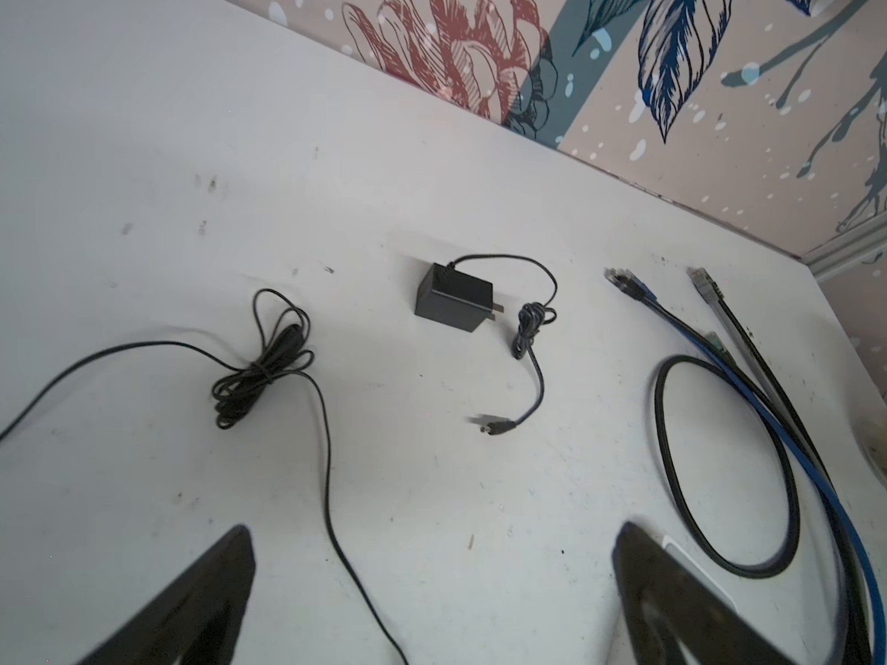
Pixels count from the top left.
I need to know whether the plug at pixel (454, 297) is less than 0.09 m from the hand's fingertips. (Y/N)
N
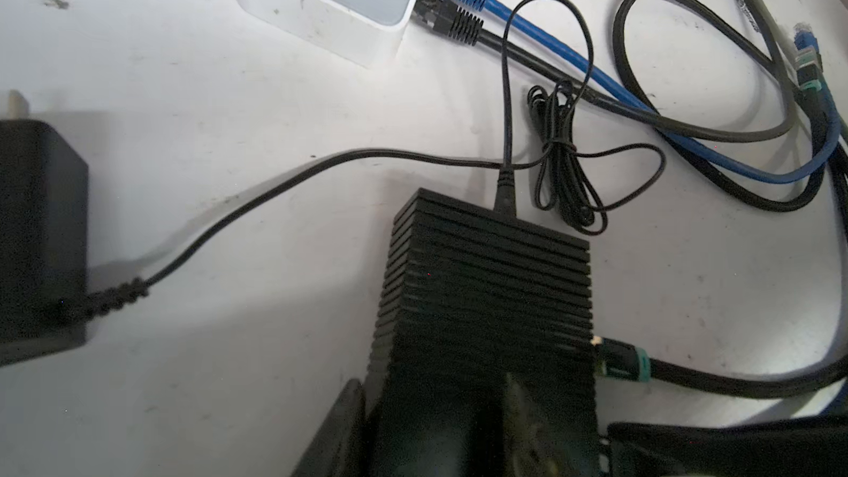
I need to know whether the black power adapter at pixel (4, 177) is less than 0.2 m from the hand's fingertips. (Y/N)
Y
